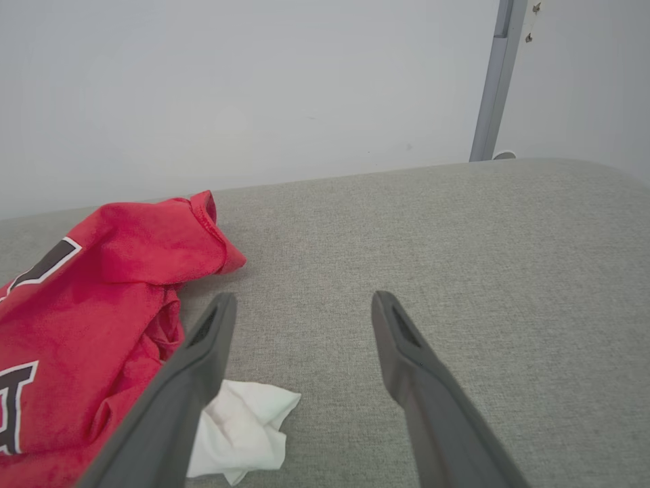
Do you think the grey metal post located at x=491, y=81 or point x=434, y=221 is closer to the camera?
point x=434, y=221
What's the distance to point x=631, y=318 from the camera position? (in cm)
23.3 cm
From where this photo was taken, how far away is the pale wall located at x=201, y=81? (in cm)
47.3 cm
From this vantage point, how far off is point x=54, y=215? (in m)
0.430 m
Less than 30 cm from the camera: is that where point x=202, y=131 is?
no
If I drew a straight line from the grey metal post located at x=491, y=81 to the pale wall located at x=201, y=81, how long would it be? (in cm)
44.0 cm
